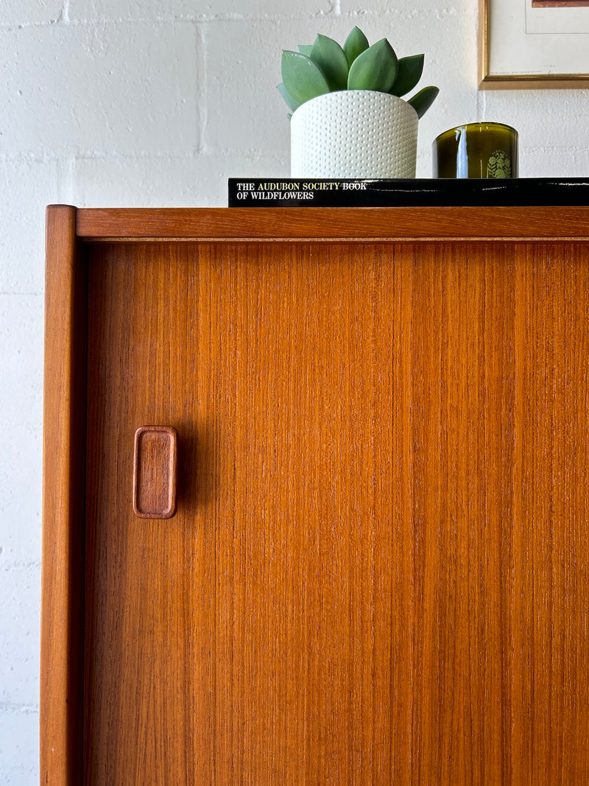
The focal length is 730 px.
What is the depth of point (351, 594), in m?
0.609
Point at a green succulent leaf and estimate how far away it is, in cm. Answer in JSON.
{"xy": [330, 61], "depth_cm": 70.8}
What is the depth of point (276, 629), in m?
0.610
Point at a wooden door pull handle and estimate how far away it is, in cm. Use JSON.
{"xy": [154, 472], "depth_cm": 60.6}
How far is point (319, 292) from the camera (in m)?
0.615
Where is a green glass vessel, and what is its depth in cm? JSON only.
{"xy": [477, 152], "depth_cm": 72.0}
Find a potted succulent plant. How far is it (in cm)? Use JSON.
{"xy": [353, 109], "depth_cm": 68.7}
